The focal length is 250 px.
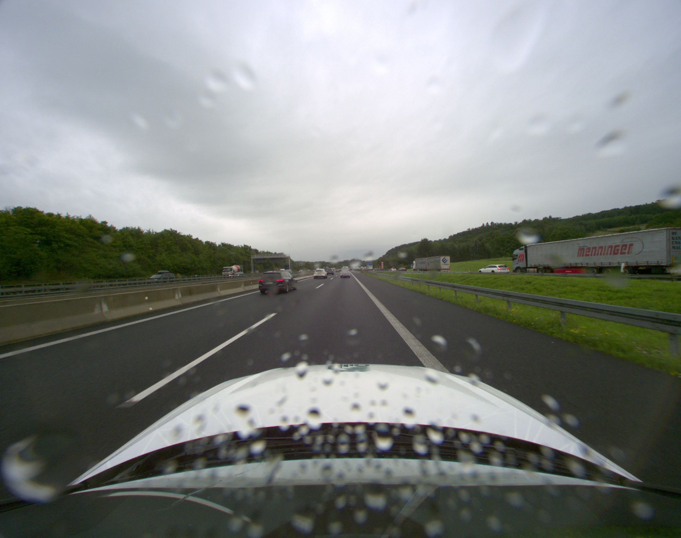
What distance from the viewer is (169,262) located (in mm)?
62811

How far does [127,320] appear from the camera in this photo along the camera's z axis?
8017 mm

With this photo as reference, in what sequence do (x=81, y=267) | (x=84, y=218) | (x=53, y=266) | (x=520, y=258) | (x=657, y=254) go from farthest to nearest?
1. (x=84, y=218)
2. (x=81, y=267)
3. (x=53, y=266)
4. (x=520, y=258)
5. (x=657, y=254)

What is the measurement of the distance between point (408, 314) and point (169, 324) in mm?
7205

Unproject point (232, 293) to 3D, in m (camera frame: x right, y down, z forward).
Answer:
(-7.19, 1.63, 16.31)

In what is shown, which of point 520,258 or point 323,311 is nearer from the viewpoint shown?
point 323,311

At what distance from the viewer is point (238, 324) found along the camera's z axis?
281 inches

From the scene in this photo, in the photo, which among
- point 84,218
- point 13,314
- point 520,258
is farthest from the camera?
point 84,218

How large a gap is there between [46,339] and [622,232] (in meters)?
36.8

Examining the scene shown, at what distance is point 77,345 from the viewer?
5325 millimetres

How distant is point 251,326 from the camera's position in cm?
684

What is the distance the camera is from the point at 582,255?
26730 mm

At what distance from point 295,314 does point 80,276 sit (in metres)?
54.2

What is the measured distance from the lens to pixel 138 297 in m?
9.19

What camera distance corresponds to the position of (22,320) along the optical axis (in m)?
5.90

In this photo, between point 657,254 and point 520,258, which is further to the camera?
point 520,258

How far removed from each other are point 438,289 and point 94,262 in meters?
58.9

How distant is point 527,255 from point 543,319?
33.6m

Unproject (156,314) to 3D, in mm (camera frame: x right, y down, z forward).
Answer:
(-6864, 1676, 9294)

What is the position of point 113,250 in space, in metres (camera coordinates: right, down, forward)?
(-46.85, -3.35, 51.47)

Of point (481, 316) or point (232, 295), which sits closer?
point (481, 316)

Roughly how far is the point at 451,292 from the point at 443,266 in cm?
4925

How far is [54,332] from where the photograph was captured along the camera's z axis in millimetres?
6342
